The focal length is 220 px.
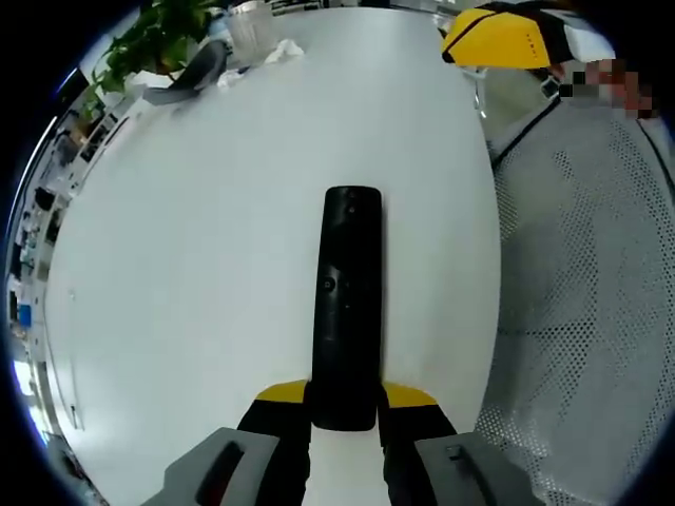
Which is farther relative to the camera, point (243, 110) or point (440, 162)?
point (243, 110)

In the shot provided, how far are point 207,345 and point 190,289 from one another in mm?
46

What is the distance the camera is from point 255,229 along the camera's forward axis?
150 millimetres

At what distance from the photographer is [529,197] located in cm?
13.8

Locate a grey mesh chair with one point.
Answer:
[591, 306]

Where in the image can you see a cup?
(251, 32)

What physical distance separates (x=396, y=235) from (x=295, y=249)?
0.067 m

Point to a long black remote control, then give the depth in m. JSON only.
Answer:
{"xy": [346, 306], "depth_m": 0.114}

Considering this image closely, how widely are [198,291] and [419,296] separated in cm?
15.7

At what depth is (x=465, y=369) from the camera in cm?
12.0

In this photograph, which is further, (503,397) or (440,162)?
(440,162)

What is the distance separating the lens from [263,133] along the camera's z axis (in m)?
0.177

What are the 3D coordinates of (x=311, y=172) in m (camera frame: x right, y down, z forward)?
(-0.030, -0.077, 0.160)

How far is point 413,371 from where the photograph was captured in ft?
0.400

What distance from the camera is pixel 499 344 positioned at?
0.423 ft

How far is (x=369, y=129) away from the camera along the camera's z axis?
17.1 centimetres

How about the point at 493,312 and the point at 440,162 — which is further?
the point at 440,162

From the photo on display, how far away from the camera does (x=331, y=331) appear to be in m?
0.111

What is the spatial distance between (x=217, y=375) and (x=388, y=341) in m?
0.120

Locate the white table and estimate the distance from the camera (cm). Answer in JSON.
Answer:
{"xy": [200, 253], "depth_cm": 14.7}

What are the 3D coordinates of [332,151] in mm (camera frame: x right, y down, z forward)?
(-14, -99, 165)
